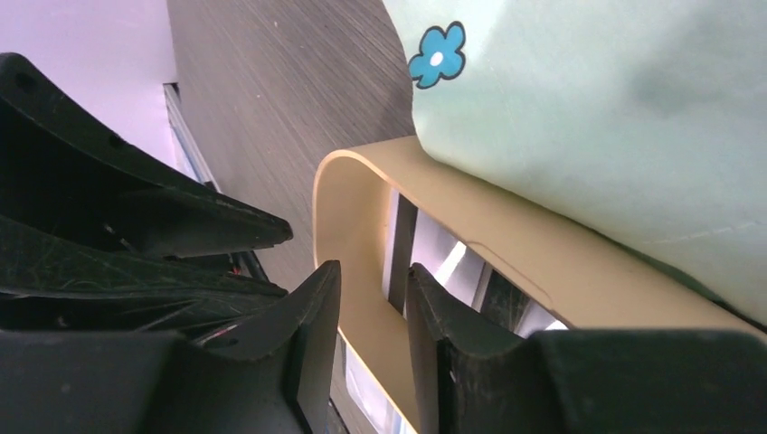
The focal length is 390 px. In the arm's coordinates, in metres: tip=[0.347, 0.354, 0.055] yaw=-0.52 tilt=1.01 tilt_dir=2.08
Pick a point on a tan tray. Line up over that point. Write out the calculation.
Tan tray: at (600, 289)
Where the gripper would land: (424, 248)
Gap right in the picture ≈ 0.076 m
Gap up in the picture ≈ 0.027 m (measured in the arm's xy plane; from this camera angle, the point appears below the landing spot)
Picture right, in the arm's axes = (cos(yaw), sin(yaw)) = (cos(-0.52), sin(-0.52)) = (0.868, -0.497)
Picture up, in the arm's axes = (-sin(yaw), cos(yaw)) = (0.497, 0.868)
Move = gap right × picture right + gap up × picture up = 0.076 × (0.868, -0.497) + 0.027 × (0.497, 0.868) = (0.079, -0.014) m
Target = tip + move = (0.347, 0.354) + (0.079, -0.014) = (0.426, 0.340) m
Distance to move = √(0.079² + (-0.014)²) = 0.080 m
Already lined up (within 0.02 m)? 0.080 ≥ 0.02, so no
